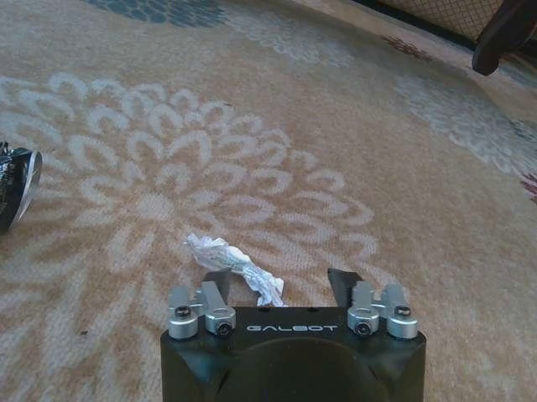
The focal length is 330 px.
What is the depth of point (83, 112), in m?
0.335
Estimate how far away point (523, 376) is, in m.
0.267
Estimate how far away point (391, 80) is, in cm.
77.3
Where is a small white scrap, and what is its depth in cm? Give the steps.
Position in the image: (215, 255)
Edge pixels: (188, 235), (282, 300)
Size in pixels = sqrt((282 - 188)^2 + (300 - 235)^2) = 114 px
Real size: about 8.5 cm
Depth = focal length * real size / size in pixels = 330 * 8.5 / 114 = 24.6 cm
